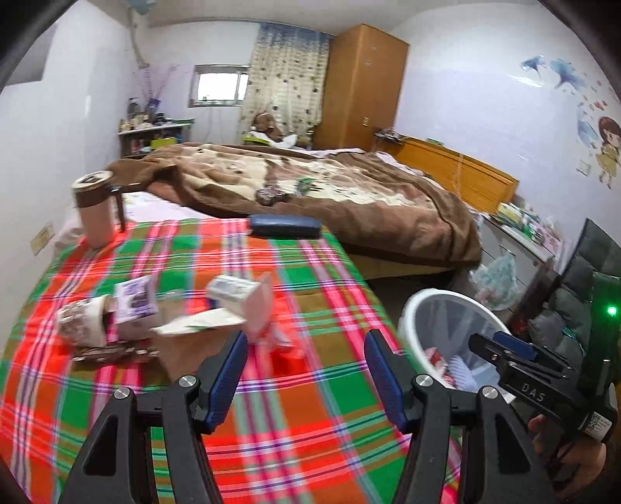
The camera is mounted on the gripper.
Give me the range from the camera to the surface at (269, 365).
23 centimetres.
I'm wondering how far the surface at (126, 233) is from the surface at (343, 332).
45 centimetres.
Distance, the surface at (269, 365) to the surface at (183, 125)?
243 centimetres.
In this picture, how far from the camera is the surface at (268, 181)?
101 centimetres.
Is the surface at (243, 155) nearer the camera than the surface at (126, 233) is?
No.
